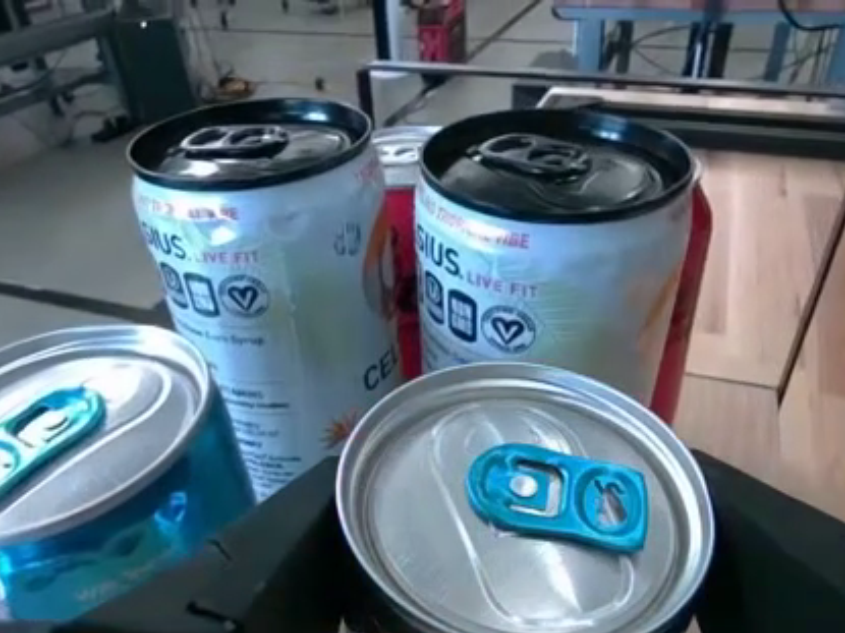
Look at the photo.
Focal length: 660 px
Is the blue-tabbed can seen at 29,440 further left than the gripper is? yes
